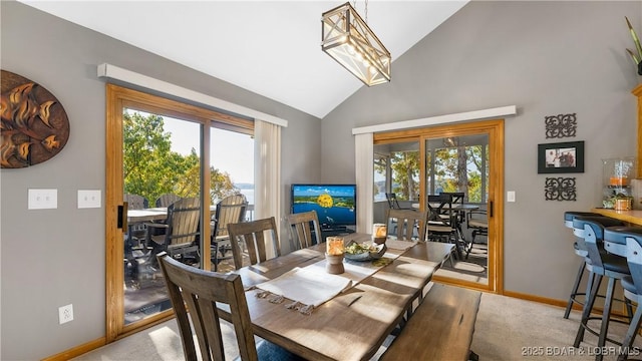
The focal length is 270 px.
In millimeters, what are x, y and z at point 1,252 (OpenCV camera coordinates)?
(-2069, 465, 1732)

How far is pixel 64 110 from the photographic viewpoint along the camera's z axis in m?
1.97

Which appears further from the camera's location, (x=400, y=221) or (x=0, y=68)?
(x=400, y=221)

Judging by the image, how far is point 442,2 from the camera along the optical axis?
10.7 feet

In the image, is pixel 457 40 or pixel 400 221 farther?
pixel 457 40

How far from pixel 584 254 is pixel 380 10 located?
3.13 metres

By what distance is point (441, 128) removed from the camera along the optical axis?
141 inches

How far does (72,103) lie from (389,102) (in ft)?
11.5

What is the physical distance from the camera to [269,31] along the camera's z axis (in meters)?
2.82

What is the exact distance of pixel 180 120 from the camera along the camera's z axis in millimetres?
2777

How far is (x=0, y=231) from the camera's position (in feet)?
5.67

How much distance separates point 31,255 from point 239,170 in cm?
194

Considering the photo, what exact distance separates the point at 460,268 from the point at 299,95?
3.30 metres

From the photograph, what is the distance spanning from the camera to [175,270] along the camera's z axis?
946 millimetres

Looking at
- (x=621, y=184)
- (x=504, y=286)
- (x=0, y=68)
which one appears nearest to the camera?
(x=0, y=68)

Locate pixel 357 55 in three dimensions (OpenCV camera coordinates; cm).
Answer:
(24, -83, 177)

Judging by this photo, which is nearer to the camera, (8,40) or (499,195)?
(8,40)

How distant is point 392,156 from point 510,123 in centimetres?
150

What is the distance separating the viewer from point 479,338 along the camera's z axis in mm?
2297

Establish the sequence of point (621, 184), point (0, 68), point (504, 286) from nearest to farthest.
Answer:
point (0, 68) < point (621, 184) < point (504, 286)

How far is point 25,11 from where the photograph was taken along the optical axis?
1816 millimetres

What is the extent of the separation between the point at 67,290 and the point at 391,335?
2.61 meters

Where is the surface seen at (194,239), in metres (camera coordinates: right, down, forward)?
(-1.39, 0.64, 2.93)
